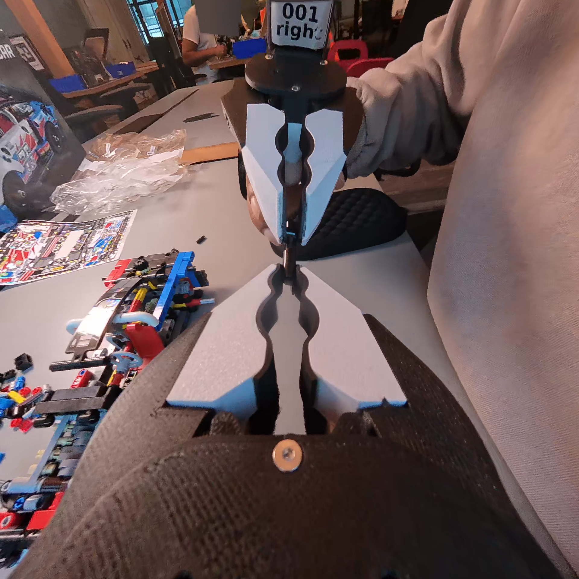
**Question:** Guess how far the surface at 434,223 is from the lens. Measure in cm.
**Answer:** Estimated at 37.7 centimetres.

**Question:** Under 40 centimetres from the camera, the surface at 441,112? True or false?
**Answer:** True

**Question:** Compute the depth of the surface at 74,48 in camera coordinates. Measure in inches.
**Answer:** 81.6 inches from the camera.

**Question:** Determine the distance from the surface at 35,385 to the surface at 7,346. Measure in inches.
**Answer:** I get 3.5 inches.

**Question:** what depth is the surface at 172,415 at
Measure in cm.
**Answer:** I'd say 6.1 centimetres.

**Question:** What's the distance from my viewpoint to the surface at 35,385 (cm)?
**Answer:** 23.9 centimetres.

